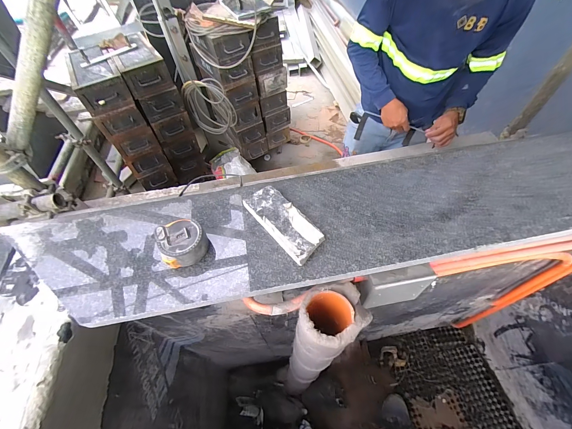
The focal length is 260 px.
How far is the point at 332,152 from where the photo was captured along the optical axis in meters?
2.358

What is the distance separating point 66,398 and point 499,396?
5.215ft

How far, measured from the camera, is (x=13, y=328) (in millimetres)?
384

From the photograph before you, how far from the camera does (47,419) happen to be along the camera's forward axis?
328mm

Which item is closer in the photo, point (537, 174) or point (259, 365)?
point (537, 174)

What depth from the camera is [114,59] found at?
136.9 cm

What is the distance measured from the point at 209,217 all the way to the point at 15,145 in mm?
824

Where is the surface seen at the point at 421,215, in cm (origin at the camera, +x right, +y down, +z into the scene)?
(22.6, 0.1, 43.8)

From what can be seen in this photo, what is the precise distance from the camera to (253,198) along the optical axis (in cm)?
45.2

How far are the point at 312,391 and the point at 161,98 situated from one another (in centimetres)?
164.6

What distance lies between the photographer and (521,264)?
2.327ft

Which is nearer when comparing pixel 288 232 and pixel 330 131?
pixel 288 232

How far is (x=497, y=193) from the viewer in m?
0.454

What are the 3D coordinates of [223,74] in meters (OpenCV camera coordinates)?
(-0.380, -0.843, 1.567)

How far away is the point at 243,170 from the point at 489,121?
1507 mm

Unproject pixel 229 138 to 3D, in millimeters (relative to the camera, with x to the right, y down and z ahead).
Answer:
(-465, -631, 2148)

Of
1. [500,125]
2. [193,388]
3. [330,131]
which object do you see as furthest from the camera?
[330,131]

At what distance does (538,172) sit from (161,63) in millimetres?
1555

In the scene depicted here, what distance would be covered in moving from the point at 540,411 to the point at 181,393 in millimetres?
1323

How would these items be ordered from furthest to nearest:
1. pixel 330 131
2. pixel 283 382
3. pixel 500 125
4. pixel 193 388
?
pixel 330 131 → pixel 500 125 → pixel 283 382 → pixel 193 388

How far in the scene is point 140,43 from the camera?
145.3 cm

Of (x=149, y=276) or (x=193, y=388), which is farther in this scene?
(x=193, y=388)

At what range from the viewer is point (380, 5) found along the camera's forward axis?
31.63 inches
